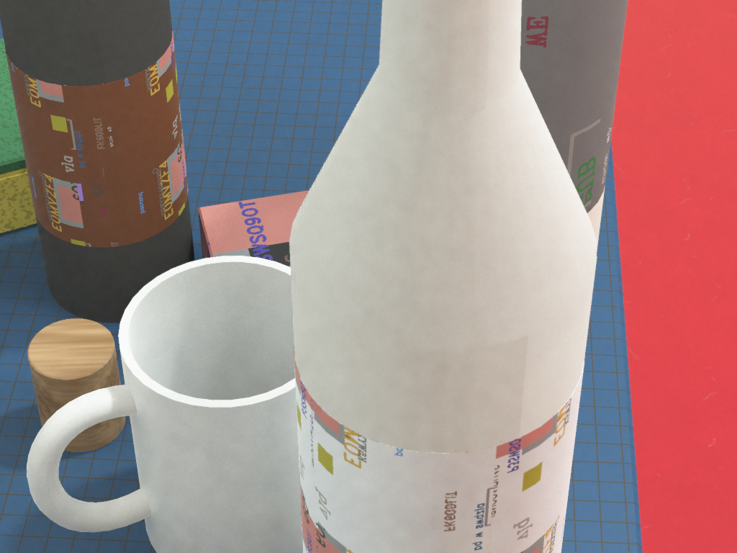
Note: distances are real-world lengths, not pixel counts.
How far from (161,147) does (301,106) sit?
15.7 cm

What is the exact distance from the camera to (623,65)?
2.31 meters

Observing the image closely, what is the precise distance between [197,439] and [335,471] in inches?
3.67

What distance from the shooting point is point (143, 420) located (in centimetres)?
52.4

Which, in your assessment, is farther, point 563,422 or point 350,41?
point 350,41

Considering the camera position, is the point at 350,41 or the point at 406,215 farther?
the point at 350,41

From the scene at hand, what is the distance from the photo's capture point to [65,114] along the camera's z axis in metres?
0.59

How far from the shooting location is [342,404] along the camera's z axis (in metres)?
0.41

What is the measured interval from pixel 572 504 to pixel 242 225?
0.17m

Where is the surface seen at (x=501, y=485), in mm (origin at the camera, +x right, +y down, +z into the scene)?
(34, 53, 422)

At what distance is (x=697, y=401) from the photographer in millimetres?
1840

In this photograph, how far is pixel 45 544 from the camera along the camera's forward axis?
577 mm

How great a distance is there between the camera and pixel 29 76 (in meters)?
0.58

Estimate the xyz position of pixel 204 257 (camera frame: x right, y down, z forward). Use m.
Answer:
(-0.066, -0.008, 0.673)

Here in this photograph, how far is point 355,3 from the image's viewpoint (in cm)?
82.4

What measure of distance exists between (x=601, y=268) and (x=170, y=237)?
176 mm

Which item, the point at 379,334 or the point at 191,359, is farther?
the point at 191,359
